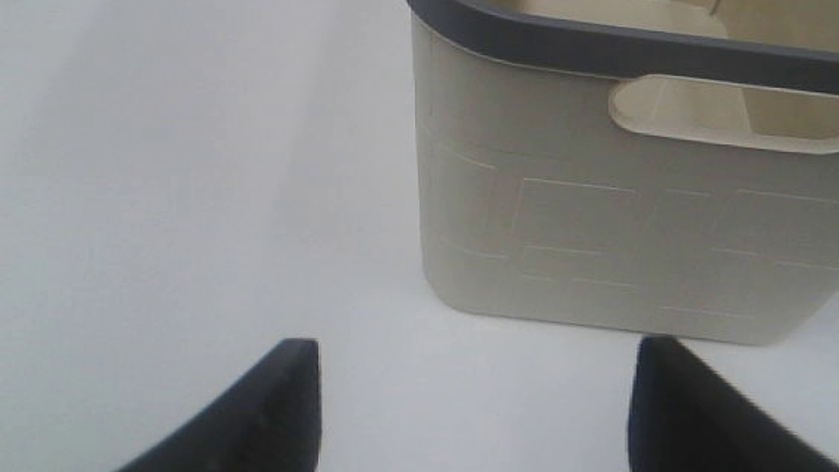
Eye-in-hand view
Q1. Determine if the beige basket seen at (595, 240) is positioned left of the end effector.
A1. No

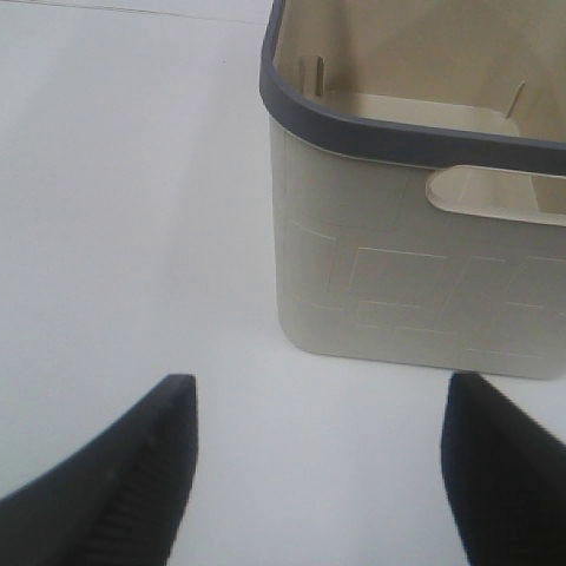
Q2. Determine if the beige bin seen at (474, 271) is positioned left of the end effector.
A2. No

